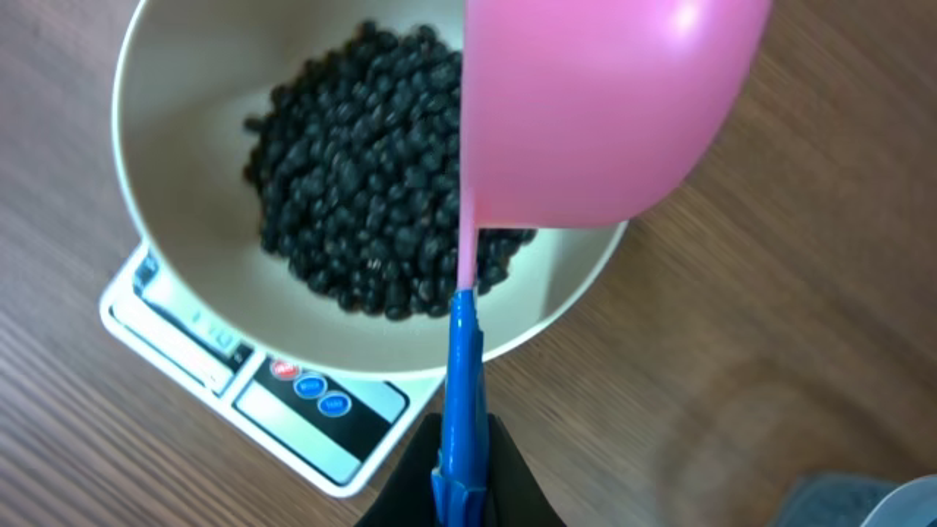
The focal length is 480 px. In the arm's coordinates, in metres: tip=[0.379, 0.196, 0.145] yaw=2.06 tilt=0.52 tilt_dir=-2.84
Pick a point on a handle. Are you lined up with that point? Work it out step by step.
Handle: at (460, 475)
Going straight down, the gripper lands at: (432, 354)
Gap right in the image ≈ -0.004 m
Gap up in the image ≈ 0.003 m
Image right, in the arm's axes = (cos(yaw), sin(yaw)) = (cos(2.06), sin(2.06)) = (-0.470, 0.883)
Image up, in the arm's axes = (-sin(yaw), cos(yaw)) = (-0.883, -0.470)
Move = gap right × image right + gap up × image up = -0.004 × (-0.470, 0.883) + 0.003 × (-0.883, -0.470) = (-0.001, -0.005) m
Goal = tip + move = (0.379, 0.196) + (-0.001, -0.005) = (0.378, 0.191) m
Length of the move = √((-0.001)² + (-0.005)²) = 0.005 m
Lined up (within 0.02 m)? 0.005 < 0.02, so yes
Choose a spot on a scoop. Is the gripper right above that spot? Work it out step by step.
Scoop: at (603, 79)
Going straight down, the gripper lands at: (432, 354)
Gap right in the image ≈ 0.020 m
Gap up in the image ≈ 0.064 m
Image right, in the arm's axes = (cos(yaw), sin(yaw)) = (cos(2.06), sin(2.06)) = (-0.470, 0.883)
Image up, in the arm's axes = (-sin(yaw), cos(yaw)) = (-0.883, -0.470)
Move = gap right × image right + gap up × image up = 0.020 × (-0.470, 0.883) + 0.064 × (-0.883, -0.470) = (-0.066, -0.012) m
Goal = tip + move = (0.379, 0.196) + (-0.066, -0.012) = (0.313, 0.184) m
Length of the move = √((-0.066)² + (-0.012)²) = 0.067 m
Lined up (within 0.02 m)? 0.067 ≥ 0.02, so no
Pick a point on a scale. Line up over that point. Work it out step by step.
Scale: at (330, 422)
Going straight down, the gripper lands at: (432, 354)
Gap right in the image ≈ -0.049 m
Gap up in the image ≈ -0.030 m
Image right, in the arm's axes = (cos(yaw), sin(yaw)) = (cos(2.06), sin(2.06)) = (-0.470, 0.883)
Image up, in the arm's axes = (-sin(yaw), cos(yaw)) = (-0.883, -0.470)
Move = gap right × image right + gap up × image up = -0.049 × (-0.470, 0.883) + (-0.030) × (-0.883, -0.470) = (0.050, -0.029) m
Goal = tip + move = (0.379, 0.196) + (0.050, -0.029) = (0.429, 0.167) m
Length of the move = √(0.050² + (-0.029)²) = 0.058 m
Lined up before the move (within 0.02 m)? 0.058 ≥ 0.02, so no
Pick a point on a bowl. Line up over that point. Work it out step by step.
Bowl: at (213, 50)
Going straight down, the gripper lands at: (432, 354)
Gap right in the image ≈ -0.086 m
Gap up in the image ≈ 0.119 m
Image right, in the arm's axes = (cos(yaw), sin(yaw)) = (cos(2.06), sin(2.06)) = (-0.470, 0.883)
Image up, in the arm's axes = (-sin(yaw), cos(yaw)) = (-0.883, -0.470)
Move = gap right × image right + gap up × image up = -0.086 × (-0.470, 0.883) + 0.119 × (-0.883, -0.470) = (-0.065, -0.132) m
Goal = tip + move = (0.379, 0.196) + (-0.065, -0.132) = (0.314, 0.064) m
Length of the move = √((-0.065)² + (-0.132)²) = 0.147 m
Lined up before the move (within 0.02 m)? 0.147 ≥ 0.02, so no
